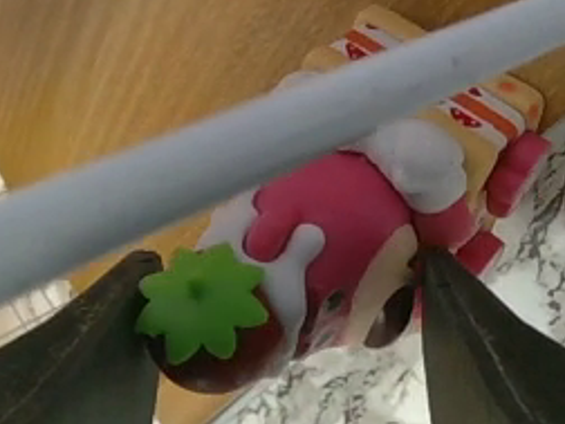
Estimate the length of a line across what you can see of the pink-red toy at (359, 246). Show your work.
Actual span ≈ 7.1 cm
Edge pixels: (152, 349), (546, 155)
Span in the image = √((546 - 152)² + (349 - 155)²) = 439 px
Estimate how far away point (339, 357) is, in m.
0.25
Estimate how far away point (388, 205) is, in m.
0.13
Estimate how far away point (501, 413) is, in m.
0.08
